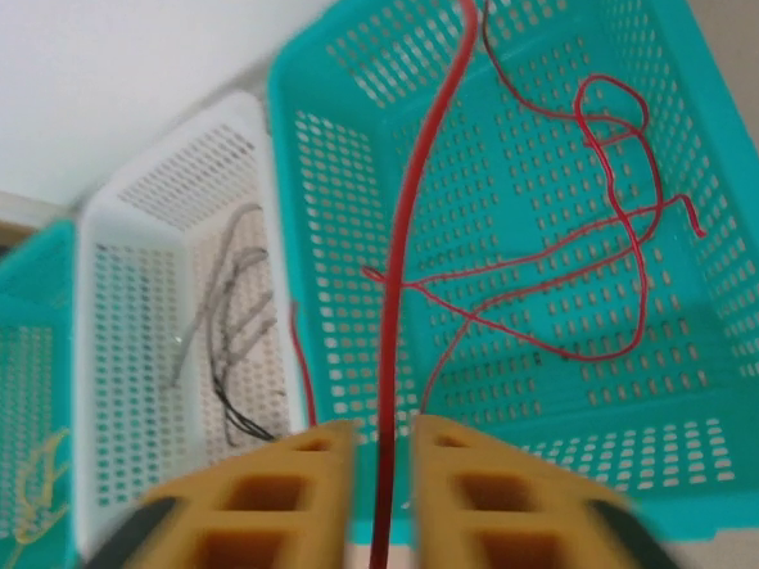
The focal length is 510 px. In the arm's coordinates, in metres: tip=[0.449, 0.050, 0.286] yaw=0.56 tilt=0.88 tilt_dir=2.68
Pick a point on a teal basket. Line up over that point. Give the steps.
Teal basket: at (681, 424)
Where the gripper would land: (619, 402)
Error right in the picture ≈ 0.033 m
Error up in the picture ≈ -0.010 m
Picture right, in the arm's axes = (cos(yaw), sin(yaw)) = (cos(0.56), sin(0.56)) = (0.847, 0.531)
Picture up, in the arm's axes = (-sin(yaw), cos(yaw)) = (-0.531, 0.847)
Move = error right · picture right + error up · picture up = 0.033 · (0.847, 0.531) + (-0.010) · (-0.531, 0.847) = (0.033, 0.009) m
Target = tip + move = (0.449, 0.050) + (0.033, 0.009) = (0.482, 0.059) m
Length of the move = √(0.033² + 0.009²) = 0.034 m
Lined up already (within 0.02 m)? 0.034 ≥ 0.02, so no
